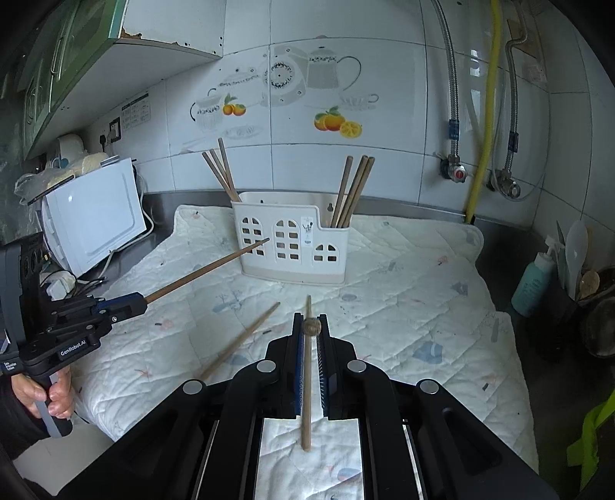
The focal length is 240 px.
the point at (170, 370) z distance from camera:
25 centimeters
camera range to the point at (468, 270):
43 centimeters
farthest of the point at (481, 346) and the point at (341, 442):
The point at (481, 346)
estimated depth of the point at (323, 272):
40 centimeters
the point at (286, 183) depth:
53 centimeters
